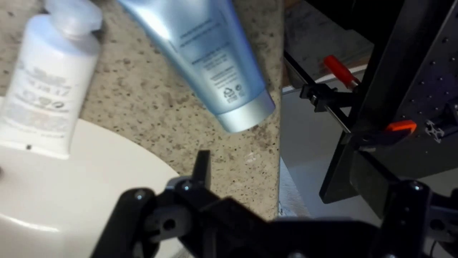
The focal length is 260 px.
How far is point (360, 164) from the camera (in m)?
0.15
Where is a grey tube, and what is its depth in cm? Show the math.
Pixel: (209, 62)
Edges: (178, 70), (238, 20)
Apparent size = √((238 - 178)² + (70 - 20)²) = 78 px
True size ≈ 4.4 cm
Depth = focal length × true size / apparent size = 260 × 4.4 / 78 = 14.7 cm
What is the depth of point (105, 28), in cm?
14.6
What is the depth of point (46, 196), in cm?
23.1
